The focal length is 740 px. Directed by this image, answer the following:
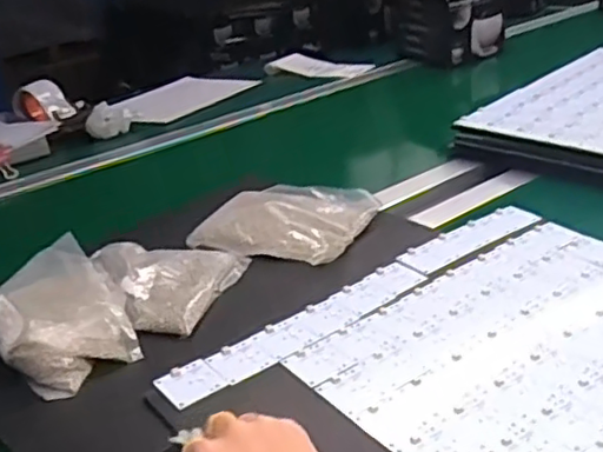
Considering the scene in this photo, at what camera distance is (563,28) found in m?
1.839

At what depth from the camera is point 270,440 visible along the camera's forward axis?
1.457 feet

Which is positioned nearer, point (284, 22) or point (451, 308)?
point (451, 308)

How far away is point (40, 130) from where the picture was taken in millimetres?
1189

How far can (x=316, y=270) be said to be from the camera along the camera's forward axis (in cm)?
74.4

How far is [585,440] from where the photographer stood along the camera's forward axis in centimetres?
52.3

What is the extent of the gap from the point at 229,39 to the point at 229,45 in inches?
0.88

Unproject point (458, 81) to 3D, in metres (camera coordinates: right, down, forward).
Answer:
(0.320, -0.294, 1.508)

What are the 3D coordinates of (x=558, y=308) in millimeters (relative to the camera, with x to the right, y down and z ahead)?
(232, 75, 670)

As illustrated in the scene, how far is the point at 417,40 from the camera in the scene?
146.6 cm

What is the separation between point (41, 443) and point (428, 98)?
1123 millimetres

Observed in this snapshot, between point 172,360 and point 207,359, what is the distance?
0.119 feet

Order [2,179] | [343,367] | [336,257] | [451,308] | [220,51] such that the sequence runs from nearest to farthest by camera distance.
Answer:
[343,367], [451,308], [336,257], [2,179], [220,51]

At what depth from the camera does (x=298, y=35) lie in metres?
2.737

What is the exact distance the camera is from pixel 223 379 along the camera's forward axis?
0.603 m

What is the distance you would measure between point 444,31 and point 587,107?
0.473m

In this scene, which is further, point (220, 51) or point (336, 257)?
point (220, 51)

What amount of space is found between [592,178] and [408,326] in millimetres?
416

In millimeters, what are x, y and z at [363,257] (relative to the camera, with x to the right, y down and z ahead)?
(63, 32, 758)

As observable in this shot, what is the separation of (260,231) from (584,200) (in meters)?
0.441

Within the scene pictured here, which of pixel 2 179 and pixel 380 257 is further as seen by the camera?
pixel 2 179

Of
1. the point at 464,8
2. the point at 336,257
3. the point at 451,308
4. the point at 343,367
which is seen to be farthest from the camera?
the point at 464,8

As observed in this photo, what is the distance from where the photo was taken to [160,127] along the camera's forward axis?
1.304 meters
